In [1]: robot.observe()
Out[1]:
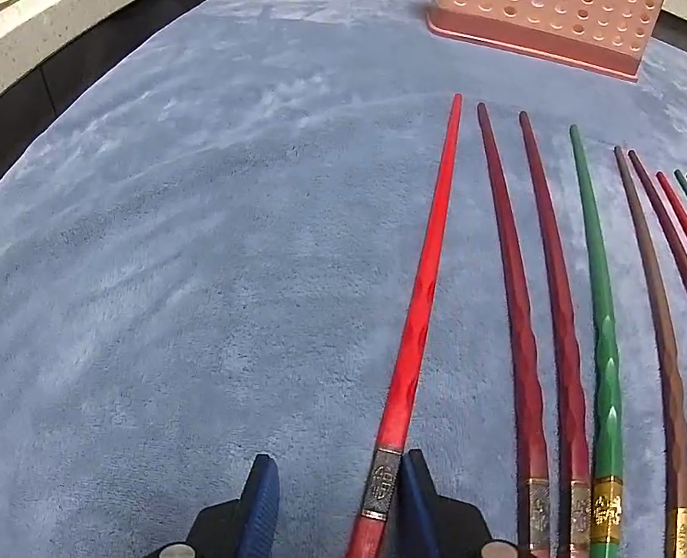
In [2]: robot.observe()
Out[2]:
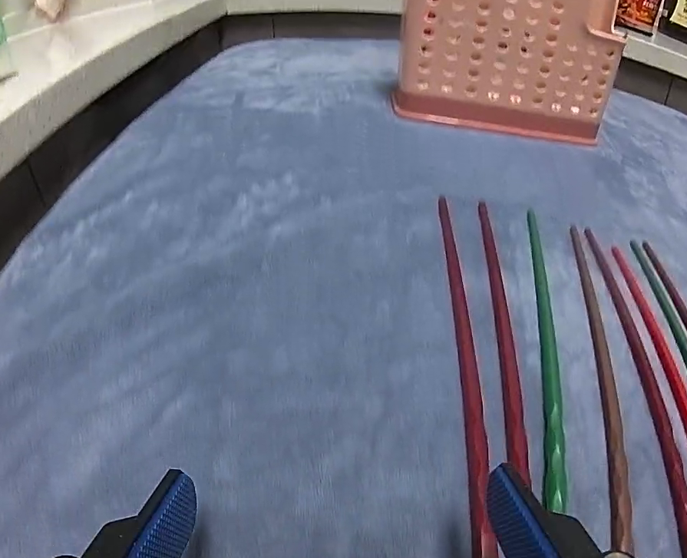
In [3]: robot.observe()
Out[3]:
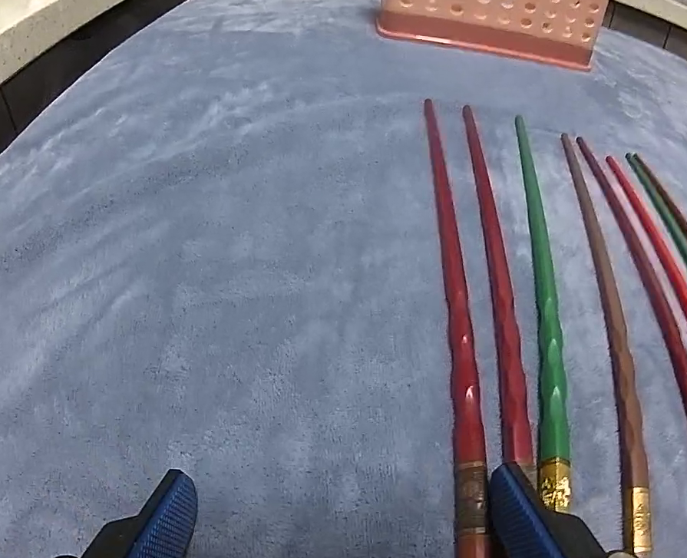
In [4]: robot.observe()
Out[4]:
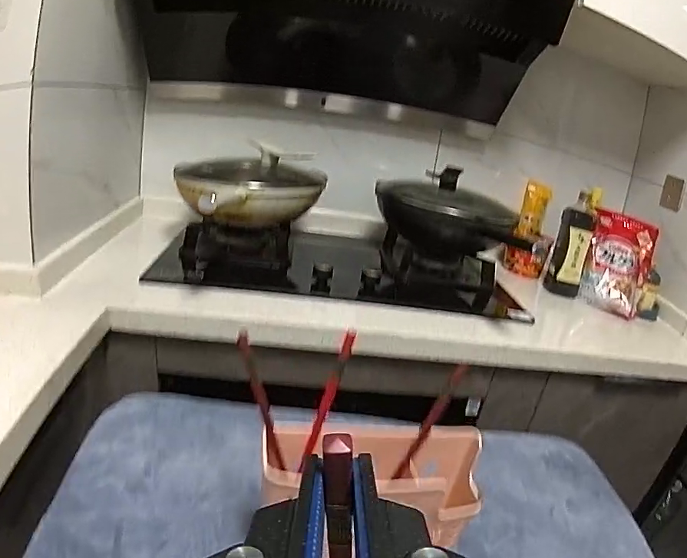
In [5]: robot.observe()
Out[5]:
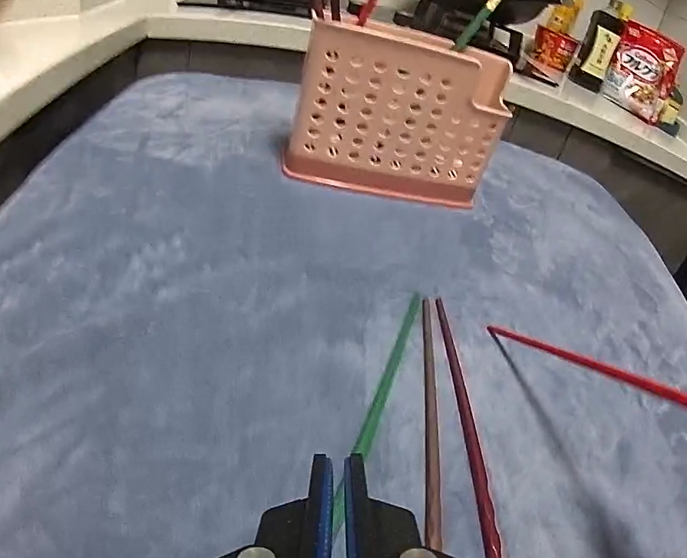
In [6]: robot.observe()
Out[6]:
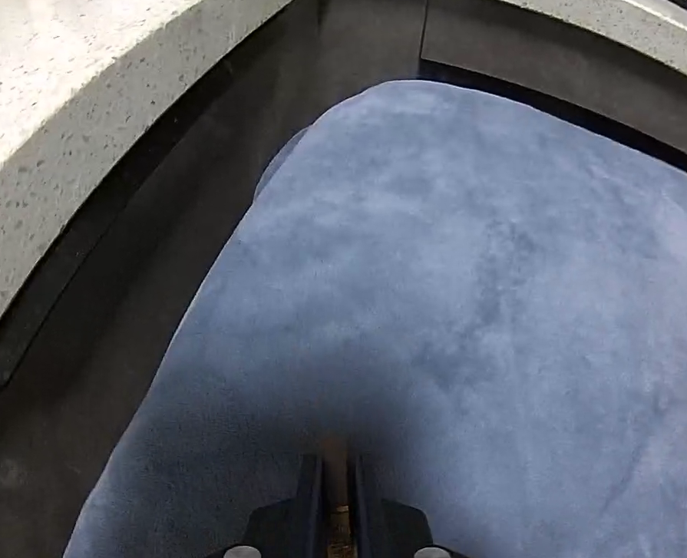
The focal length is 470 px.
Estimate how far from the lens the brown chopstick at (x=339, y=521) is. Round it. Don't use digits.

eleven centimetres

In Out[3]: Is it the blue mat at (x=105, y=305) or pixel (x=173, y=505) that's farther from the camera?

the blue mat at (x=105, y=305)

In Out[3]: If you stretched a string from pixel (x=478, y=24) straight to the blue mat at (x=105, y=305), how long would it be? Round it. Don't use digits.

thirty-three centimetres

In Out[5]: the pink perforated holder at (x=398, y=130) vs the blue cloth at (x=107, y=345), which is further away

the pink perforated holder

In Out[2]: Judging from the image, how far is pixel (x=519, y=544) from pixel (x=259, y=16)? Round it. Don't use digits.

eighty-one centimetres

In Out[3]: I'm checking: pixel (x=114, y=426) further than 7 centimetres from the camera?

yes

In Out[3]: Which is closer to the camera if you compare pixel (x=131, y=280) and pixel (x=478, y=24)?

pixel (x=131, y=280)

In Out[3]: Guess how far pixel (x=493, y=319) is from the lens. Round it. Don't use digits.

fifteen centimetres

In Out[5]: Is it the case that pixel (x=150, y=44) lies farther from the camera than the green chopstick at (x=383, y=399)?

yes

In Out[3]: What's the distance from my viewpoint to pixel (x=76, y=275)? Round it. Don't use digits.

sixteen centimetres

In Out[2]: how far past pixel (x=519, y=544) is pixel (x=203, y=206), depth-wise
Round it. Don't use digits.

eighteen centimetres

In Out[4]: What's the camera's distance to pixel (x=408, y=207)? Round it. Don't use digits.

ninety-two centimetres

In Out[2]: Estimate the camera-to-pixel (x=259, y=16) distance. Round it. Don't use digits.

sixty-nine centimetres

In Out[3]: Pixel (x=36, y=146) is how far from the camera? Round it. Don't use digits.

twenty-three centimetres

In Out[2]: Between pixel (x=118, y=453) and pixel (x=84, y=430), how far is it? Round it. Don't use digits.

two centimetres

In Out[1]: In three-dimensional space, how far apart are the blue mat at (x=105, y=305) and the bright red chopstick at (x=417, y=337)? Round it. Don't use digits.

eleven centimetres

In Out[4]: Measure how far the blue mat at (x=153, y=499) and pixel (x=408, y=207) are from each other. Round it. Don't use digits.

seventy centimetres

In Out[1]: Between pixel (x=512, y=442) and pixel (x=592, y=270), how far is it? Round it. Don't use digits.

eight centimetres

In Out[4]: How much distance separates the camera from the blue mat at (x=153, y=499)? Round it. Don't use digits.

forty-two centimetres

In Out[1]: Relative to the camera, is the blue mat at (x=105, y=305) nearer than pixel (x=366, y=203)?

yes

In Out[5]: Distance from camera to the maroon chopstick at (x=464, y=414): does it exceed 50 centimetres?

no

